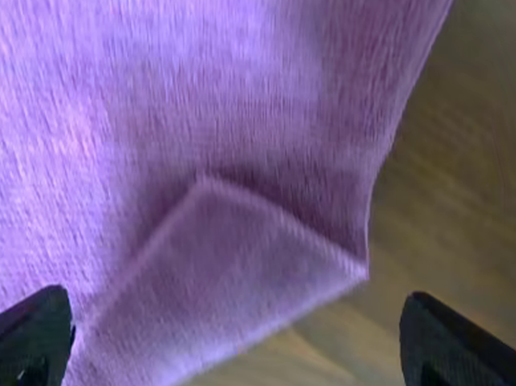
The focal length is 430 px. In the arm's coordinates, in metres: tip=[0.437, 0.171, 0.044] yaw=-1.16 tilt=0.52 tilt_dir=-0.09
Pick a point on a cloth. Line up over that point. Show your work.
Cloth: at (109, 96)
Spot straight below the gripper: (194, 275)
Gap right in the image ≈ -0.028 m
Gap up in the image ≈ 0.058 m
Image right, in the arm's axes = (cos(yaw), sin(yaw)) = (cos(-1.16), sin(-1.16)) = (0.399, -0.917)
Image up, in the arm's axes = (-sin(yaw), cos(yaw)) = (0.917, 0.399)
Move = gap right · image right + gap up · image up = -0.028 · (0.399, -0.917) + 0.058 · (0.917, 0.399) = (0.042, 0.049) m
Goal = tip + move = (0.437, 0.171) + (0.042, 0.049) = (0.479, 0.220) m
Distance to move = √(0.042² + 0.049²) = 0.065 m
Lined up to begin with (within 0.02 m)? 0.065 ≥ 0.02, so no
